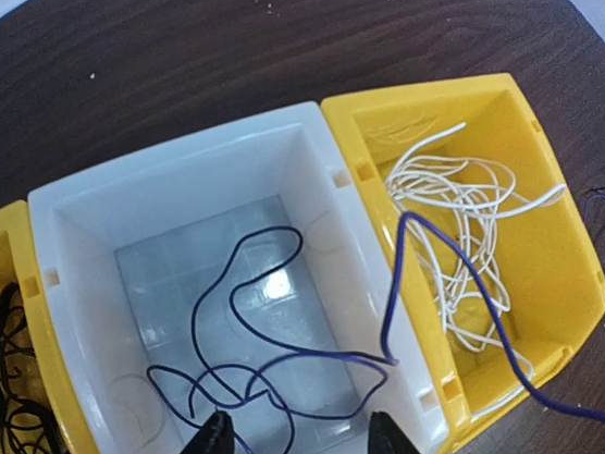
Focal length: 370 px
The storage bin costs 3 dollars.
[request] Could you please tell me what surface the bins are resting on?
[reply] A dark wood-grain surface
[request] Tell me the distance from the camera to point [75, 52]. A rough figure will do.
[reply] 215 millimeters.
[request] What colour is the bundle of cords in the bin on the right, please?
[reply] White
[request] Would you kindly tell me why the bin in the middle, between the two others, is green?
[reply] The bin in the middle is actually white, not green.
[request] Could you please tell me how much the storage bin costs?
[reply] The storage bin costs 3 dollars.
